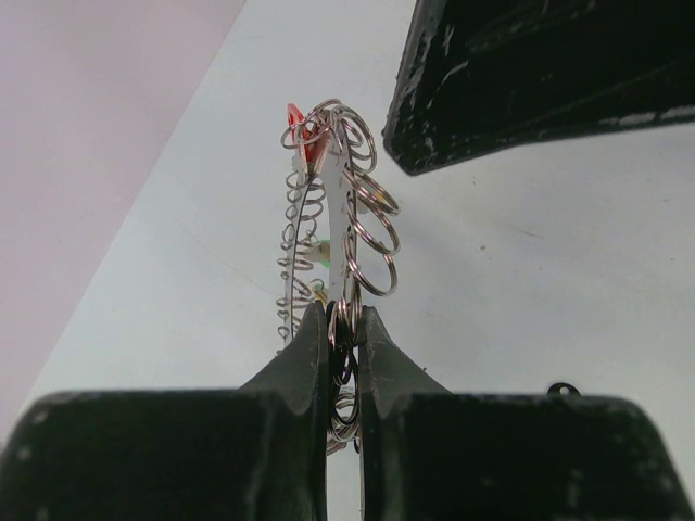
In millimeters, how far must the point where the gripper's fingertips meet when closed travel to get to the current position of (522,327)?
212

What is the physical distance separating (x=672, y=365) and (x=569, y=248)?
9.8cm

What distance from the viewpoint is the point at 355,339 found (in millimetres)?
110

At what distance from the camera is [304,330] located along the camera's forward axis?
0.369 ft

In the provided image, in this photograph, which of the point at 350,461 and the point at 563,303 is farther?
the point at 350,461

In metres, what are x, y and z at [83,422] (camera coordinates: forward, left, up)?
(0.032, 0.021, -0.012)

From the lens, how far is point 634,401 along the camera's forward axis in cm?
27.3

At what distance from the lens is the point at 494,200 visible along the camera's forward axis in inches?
13.59

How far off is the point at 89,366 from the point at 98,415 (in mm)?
623

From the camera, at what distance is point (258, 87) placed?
1.674 feet

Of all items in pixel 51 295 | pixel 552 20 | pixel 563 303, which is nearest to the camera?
pixel 552 20

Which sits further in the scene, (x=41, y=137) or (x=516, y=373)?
(x=41, y=137)

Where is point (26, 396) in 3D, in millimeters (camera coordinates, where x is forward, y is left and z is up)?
(596, 461, -189)

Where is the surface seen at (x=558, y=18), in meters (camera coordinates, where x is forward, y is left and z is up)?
(0.076, -0.038, 0.044)

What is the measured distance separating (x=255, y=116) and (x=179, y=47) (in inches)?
5.46

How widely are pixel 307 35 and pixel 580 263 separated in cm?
38.8

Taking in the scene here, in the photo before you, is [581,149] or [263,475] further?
[581,149]

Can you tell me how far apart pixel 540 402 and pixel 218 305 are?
46.6 centimetres

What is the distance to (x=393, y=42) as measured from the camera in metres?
0.43

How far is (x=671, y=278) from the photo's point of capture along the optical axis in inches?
10.88

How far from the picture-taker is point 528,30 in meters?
0.08

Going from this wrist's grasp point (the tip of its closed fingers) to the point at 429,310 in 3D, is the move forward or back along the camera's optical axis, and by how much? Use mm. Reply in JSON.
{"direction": "forward", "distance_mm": 204}

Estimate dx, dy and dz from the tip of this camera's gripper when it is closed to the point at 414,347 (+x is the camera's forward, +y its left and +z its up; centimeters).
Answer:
(20.4, -5.4, -5.2)

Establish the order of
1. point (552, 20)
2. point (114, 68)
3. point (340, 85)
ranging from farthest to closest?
point (114, 68), point (340, 85), point (552, 20)

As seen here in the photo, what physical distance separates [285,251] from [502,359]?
0.776 feet

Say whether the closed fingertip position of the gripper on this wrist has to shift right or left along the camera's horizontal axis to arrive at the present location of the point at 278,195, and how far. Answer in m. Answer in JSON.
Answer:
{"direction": "left", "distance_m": 0.077}

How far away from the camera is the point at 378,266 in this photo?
38.6 centimetres
